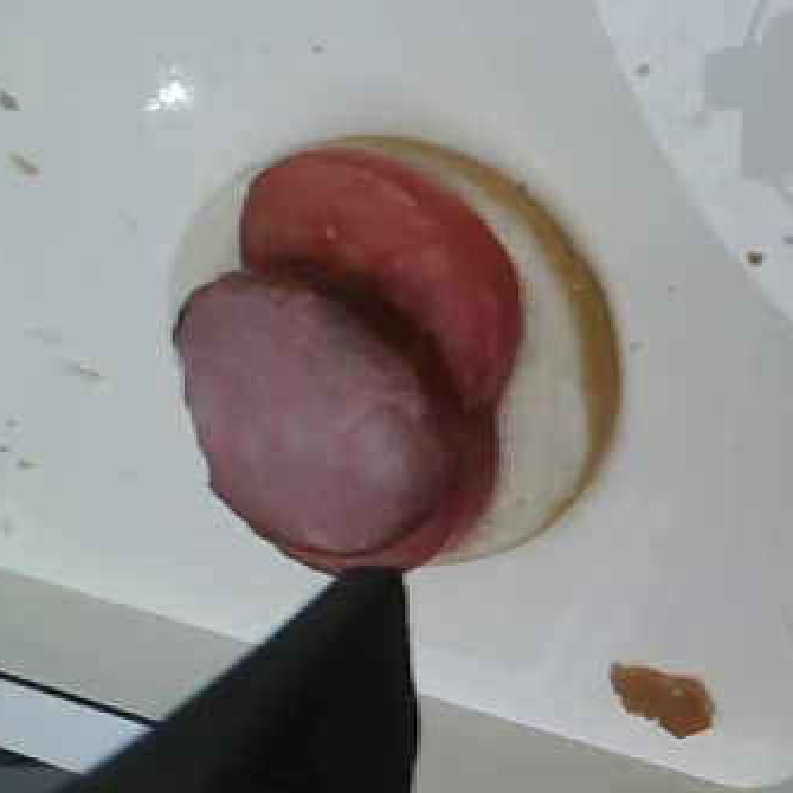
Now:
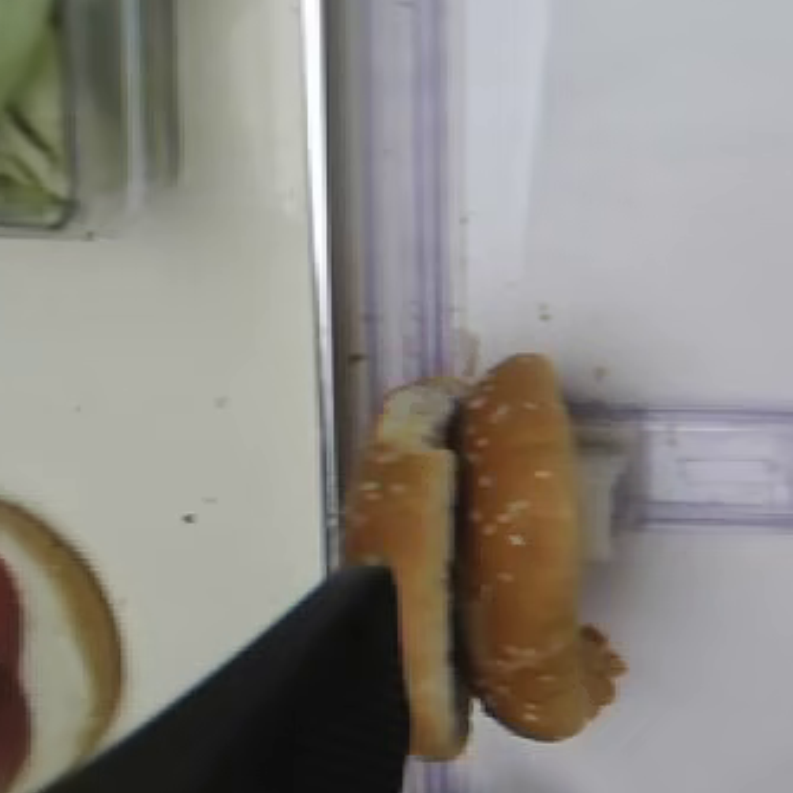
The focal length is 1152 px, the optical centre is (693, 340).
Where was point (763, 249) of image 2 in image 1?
out of view
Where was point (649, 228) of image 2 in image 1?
out of view
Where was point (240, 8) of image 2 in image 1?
out of view
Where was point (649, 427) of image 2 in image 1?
out of view
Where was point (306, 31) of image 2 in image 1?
out of view
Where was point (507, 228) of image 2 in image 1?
out of view
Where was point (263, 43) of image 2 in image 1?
out of view
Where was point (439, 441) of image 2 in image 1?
out of view
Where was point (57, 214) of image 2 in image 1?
out of view
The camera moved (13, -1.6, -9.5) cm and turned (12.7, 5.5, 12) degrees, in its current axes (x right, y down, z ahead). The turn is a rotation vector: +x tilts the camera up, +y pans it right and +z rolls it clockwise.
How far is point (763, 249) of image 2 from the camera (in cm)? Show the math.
Match in image 1: out of view, so can't triangulate
Depth by eye: about 29.6 cm
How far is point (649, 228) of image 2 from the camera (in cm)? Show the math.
Match in image 1: out of view, so can't triangulate
Depth by eye: about 29.7 cm
